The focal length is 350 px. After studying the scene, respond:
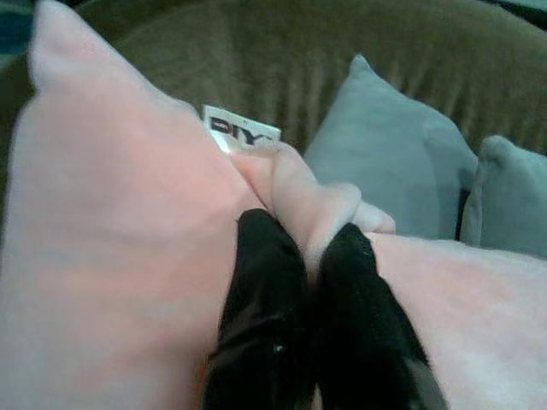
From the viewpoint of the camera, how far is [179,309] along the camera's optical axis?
0.294ft

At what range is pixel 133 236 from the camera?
10.4 centimetres

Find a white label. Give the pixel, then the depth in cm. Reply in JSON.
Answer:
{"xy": [239, 132], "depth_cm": 41.1}

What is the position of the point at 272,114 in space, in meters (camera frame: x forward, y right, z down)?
(0.422, -0.002, -0.105)

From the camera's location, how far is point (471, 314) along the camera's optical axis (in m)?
0.094

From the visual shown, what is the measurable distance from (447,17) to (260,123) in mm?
281

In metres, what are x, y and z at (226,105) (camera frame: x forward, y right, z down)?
(0.408, -0.055, -0.113)

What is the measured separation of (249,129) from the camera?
412mm

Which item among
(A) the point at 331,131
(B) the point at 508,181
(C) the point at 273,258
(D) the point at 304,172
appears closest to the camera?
(C) the point at 273,258

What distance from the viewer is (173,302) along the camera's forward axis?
0.091 metres

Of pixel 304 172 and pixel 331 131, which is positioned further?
pixel 331 131

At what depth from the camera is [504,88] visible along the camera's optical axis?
445mm

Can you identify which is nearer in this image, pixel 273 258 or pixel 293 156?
pixel 273 258

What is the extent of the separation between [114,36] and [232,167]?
29.9 centimetres

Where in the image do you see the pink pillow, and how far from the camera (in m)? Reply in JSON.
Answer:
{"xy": [102, 255], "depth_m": 0.100}

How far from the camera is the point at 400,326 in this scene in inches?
2.41

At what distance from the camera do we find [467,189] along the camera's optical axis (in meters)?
0.330

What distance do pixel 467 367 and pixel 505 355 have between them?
1.2cm
